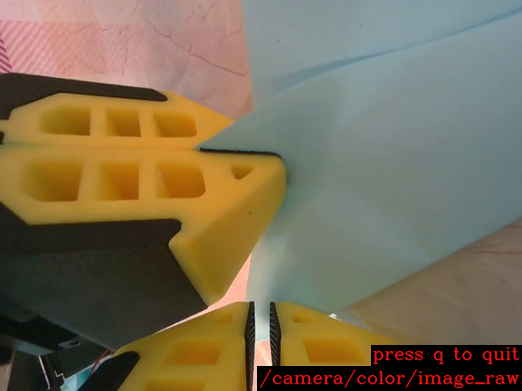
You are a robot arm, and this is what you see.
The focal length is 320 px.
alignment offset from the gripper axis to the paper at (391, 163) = 0.027 meters to the right / 0.049 meters up
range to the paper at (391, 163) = 0.067 meters
